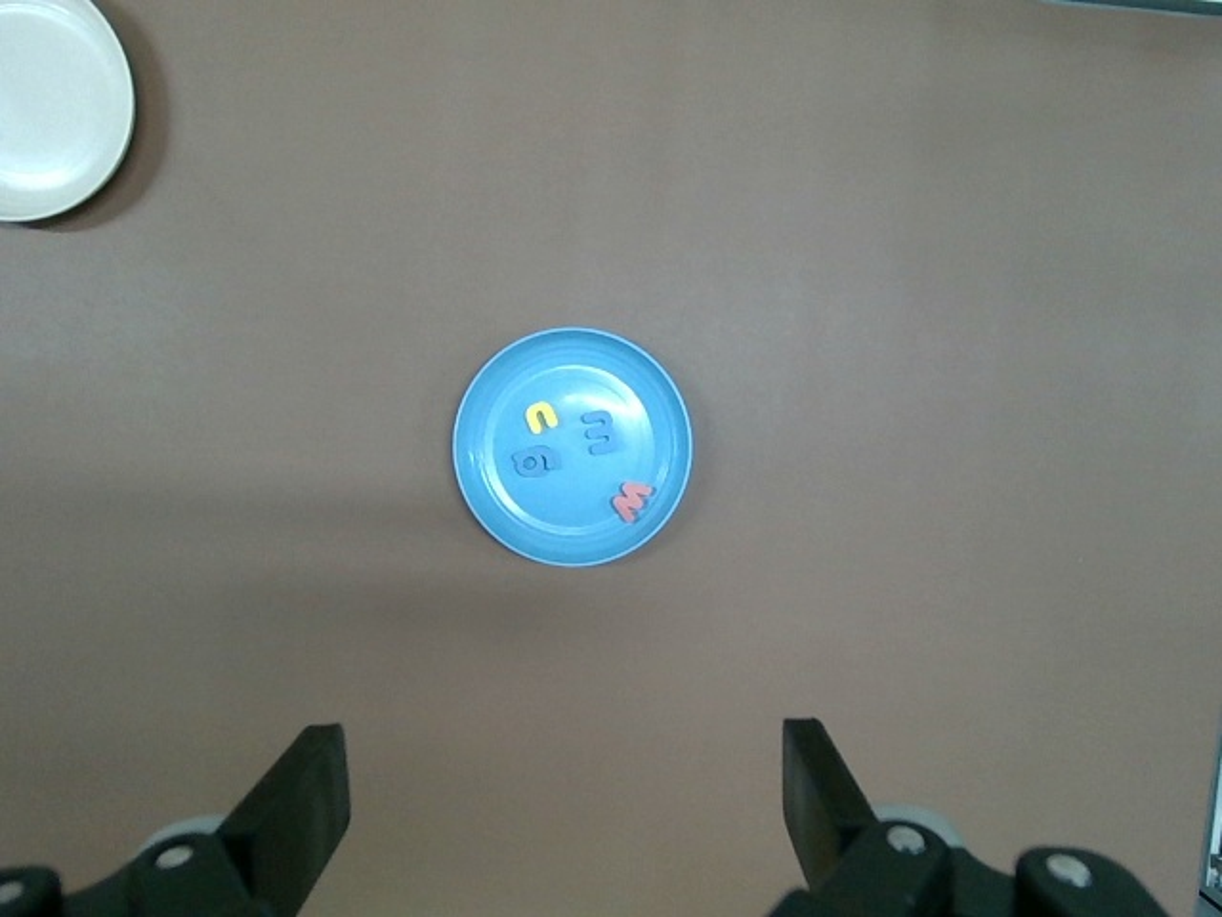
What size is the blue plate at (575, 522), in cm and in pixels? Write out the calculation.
True size ≈ 20.0 cm
Edges: (451, 447), (694, 447)
Apparent size = 694 − 451 = 243 px
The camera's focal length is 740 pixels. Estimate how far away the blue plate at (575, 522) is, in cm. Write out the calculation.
Distance from the camera = focal length × true size ÷ apparent size = 740 × 20.0 ÷ 243 = 60.9 cm
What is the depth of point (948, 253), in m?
0.631
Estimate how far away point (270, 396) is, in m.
0.623
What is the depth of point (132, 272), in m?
0.612
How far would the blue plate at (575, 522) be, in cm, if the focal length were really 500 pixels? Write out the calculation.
Distance from the camera = focal length × true size ÷ apparent size = 500 × 20.0 ÷ 243 = 41.2 cm
